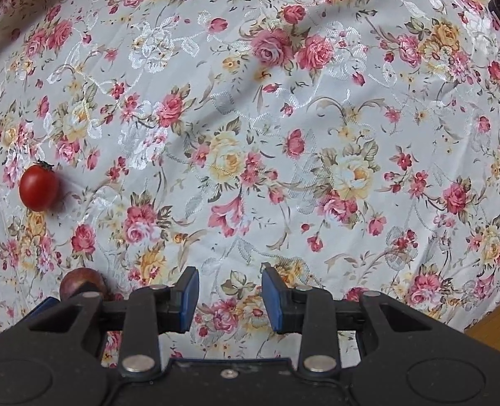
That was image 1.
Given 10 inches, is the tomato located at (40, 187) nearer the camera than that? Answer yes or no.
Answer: yes
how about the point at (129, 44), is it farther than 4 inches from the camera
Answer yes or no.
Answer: yes
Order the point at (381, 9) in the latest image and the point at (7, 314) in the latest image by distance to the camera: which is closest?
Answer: point at (381, 9) in the latest image
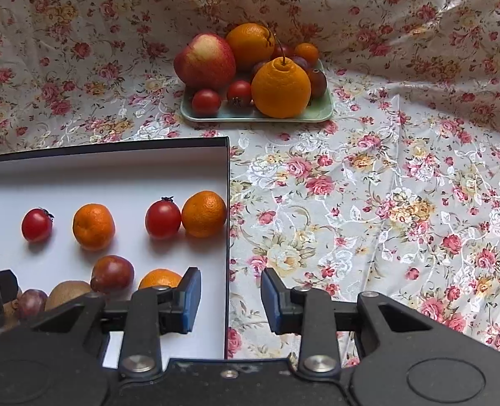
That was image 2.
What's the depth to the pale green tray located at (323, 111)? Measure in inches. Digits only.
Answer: 13.9
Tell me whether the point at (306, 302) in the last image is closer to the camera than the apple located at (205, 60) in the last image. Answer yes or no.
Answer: yes
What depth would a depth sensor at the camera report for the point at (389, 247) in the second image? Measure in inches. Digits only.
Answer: 10.5
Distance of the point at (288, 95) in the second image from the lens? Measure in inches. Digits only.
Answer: 12.2
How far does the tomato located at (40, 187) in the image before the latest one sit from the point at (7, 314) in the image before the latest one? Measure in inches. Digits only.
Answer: 5.8
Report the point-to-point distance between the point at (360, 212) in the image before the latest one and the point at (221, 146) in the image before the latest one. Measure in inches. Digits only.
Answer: 3.9
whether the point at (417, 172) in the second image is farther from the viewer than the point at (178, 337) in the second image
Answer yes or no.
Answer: yes
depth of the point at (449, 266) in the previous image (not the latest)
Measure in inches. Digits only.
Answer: 7.6
